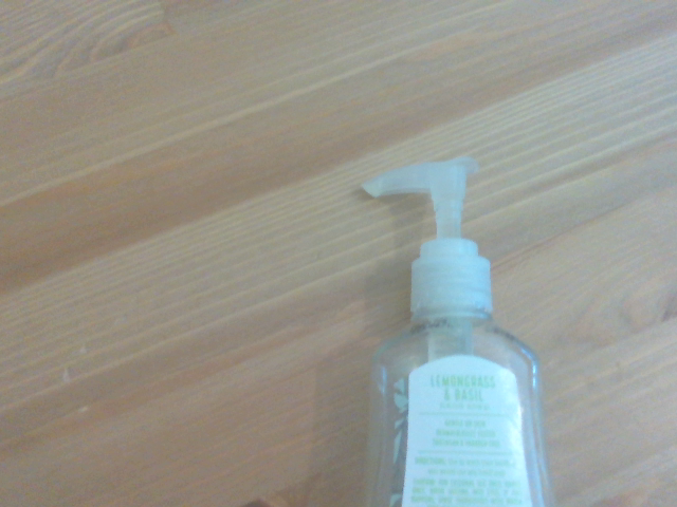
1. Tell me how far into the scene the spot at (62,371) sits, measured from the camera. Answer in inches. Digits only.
9.0
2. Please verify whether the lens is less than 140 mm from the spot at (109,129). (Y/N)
N.
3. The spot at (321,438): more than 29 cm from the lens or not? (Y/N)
N.
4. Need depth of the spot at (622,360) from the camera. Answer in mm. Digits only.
229
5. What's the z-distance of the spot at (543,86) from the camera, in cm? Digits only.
25.5
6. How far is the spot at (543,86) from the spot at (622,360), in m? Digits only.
0.110
